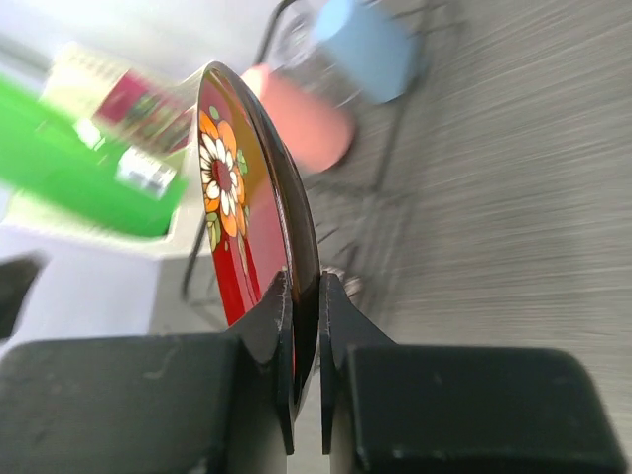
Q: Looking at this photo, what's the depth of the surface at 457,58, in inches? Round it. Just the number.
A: 16
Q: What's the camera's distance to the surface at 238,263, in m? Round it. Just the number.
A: 0.21
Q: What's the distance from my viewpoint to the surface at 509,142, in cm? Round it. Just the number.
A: 35
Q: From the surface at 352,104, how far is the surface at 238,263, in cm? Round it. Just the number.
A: 36
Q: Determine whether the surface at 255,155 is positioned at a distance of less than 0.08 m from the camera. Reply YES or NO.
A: NO
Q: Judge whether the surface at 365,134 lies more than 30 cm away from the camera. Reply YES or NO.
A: YES
